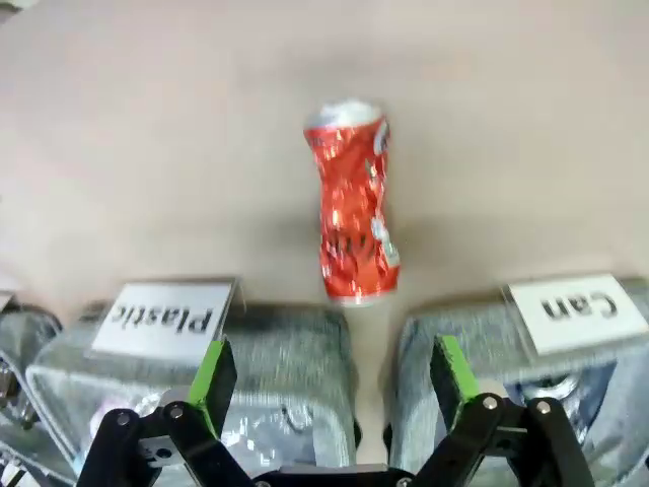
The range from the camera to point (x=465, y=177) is 0.252 m.
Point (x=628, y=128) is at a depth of 0.219 m.
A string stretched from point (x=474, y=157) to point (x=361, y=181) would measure 0.091 m.
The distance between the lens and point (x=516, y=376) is 0.198 m.
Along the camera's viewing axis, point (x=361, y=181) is 0.228 m out.
